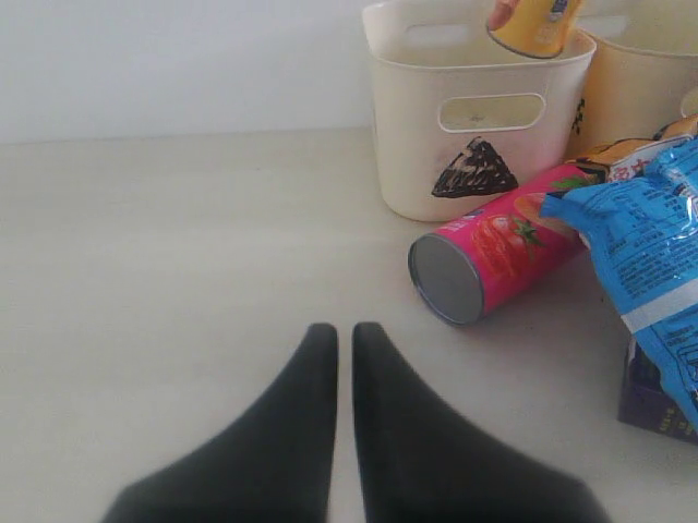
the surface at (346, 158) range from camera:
61.6 cm
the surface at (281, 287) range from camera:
42.7 cm
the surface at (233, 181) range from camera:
57.5 cm
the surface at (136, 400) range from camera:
34.0 cm
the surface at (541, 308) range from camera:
40.0 cm
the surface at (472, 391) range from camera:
34.0 cm
